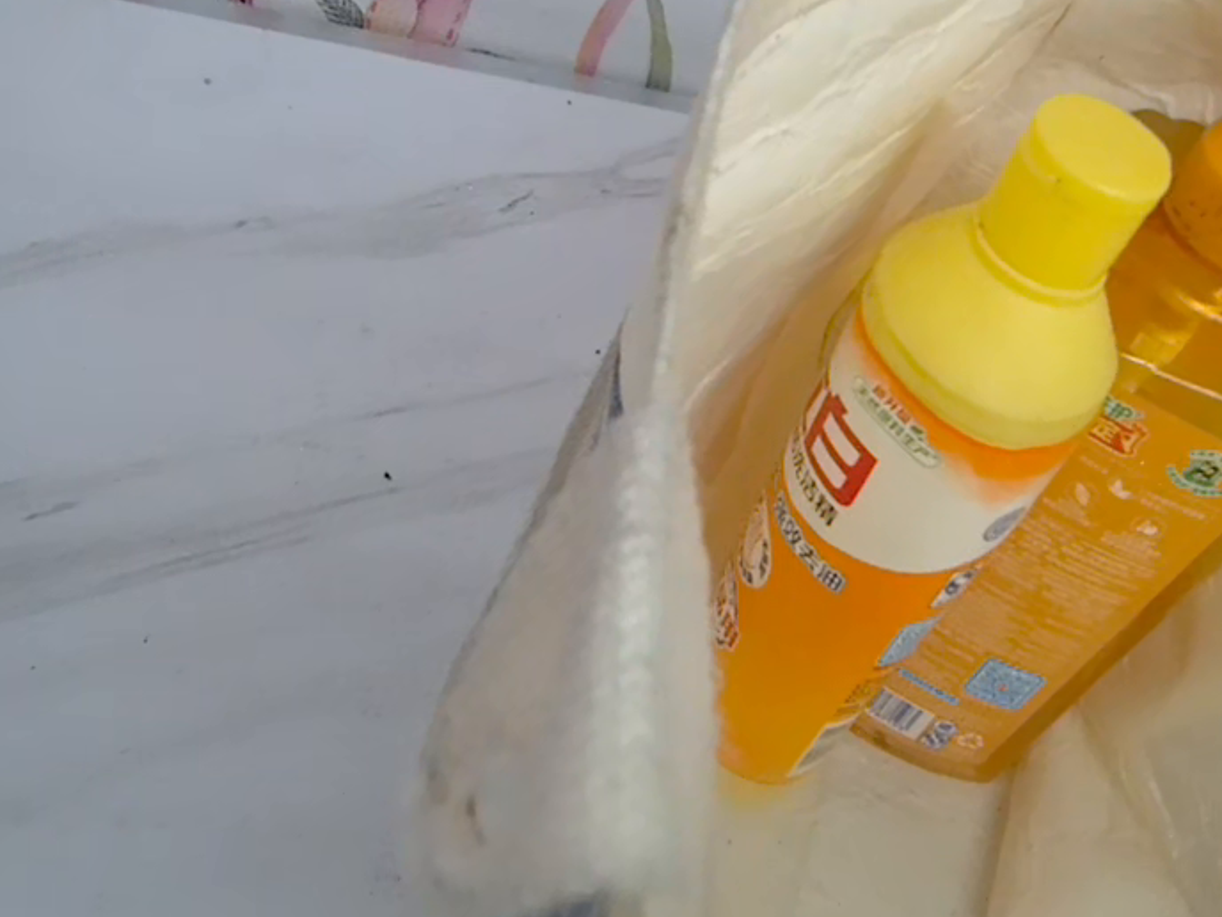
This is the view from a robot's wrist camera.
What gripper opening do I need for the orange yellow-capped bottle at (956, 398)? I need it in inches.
It measures about 2.0 in.
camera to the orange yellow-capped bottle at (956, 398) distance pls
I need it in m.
0.234 m from the camera.
